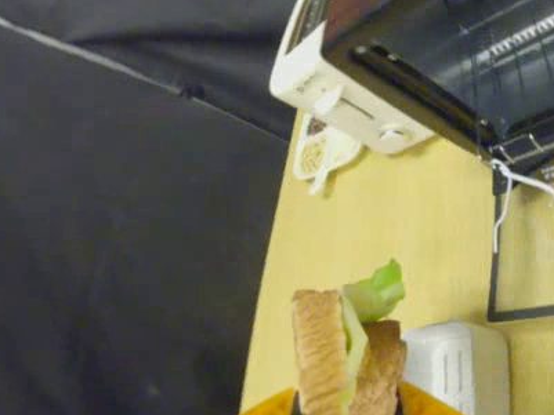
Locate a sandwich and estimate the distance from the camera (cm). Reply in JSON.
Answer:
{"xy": [344, 400], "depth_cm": 11.7}

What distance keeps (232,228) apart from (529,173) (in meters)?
0.684

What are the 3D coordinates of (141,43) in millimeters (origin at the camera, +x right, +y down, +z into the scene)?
(-286, -377, 817)

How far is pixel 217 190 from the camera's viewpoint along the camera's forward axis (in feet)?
3.038

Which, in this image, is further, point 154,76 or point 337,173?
point 154,76

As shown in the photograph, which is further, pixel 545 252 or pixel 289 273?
pixel 289 273

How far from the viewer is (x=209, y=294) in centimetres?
87.1

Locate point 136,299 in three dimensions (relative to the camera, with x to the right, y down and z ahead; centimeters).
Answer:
(-27.7, 20.1, 81.4)

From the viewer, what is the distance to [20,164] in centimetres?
77.3

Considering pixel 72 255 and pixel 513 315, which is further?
pixel 72 255

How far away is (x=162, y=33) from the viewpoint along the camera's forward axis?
2.595 ft

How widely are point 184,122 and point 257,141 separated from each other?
172 mm

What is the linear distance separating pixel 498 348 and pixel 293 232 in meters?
0.373

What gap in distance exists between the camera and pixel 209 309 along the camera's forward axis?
0.863 meters

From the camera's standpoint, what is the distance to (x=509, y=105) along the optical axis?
0.941ft

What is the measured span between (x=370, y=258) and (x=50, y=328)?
636 millimetres

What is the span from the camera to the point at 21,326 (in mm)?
709

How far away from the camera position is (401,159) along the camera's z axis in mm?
476
